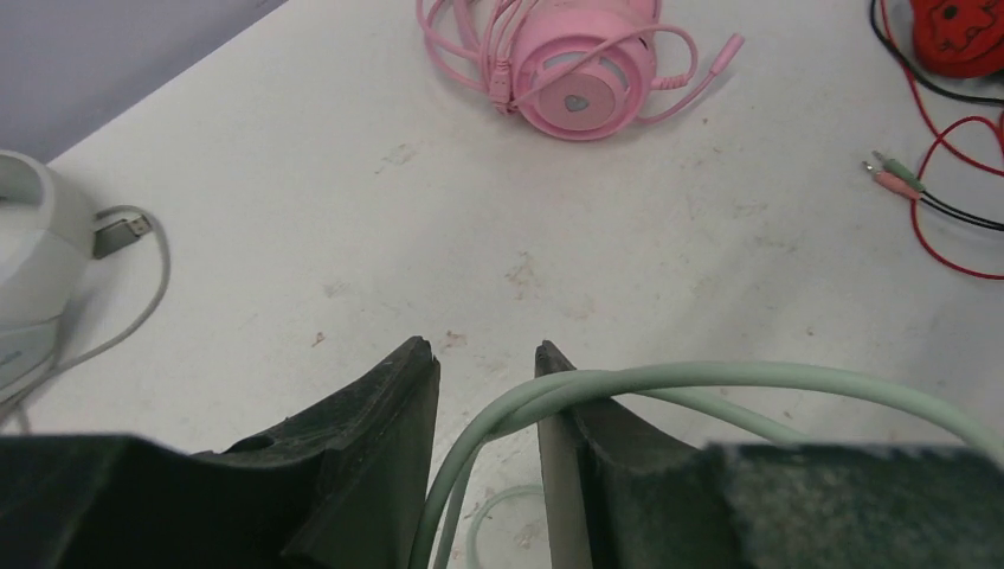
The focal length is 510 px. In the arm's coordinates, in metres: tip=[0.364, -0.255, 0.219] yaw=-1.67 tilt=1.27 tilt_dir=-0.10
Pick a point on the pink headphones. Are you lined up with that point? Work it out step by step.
Pink headphones: pixel (566, 71)
Spot straight below the gripper: (498, 432)
Offset right in the image ~ 0.045 m
Offset up in the image ~ 0.218 m
Image right, in the arm's axes = (cos(yaw), sin(yaw)) = (cos(-1.67), sin(-1.67)) = (-0.099, -0.995)
Image up, in the arm's axes = (-sin(yaw), cos(yaw)) = (0.995, -0.099)
Move = offset right * image right + offset up * image up = 0.045 * (-0.099, -0.995) + 0.218 * (0.995, -0.099) = (0.212, -0.066) m
New position = tip + move = (0.364, -0.255) + (0.212, -0.066) = (0.576, -0.321) m
Distance to move = sqrt(0.212**2 + (-0.066)**2) = 0.222 m
Lined up (within 0.02 m)? 0.222 >= 0.02, so no
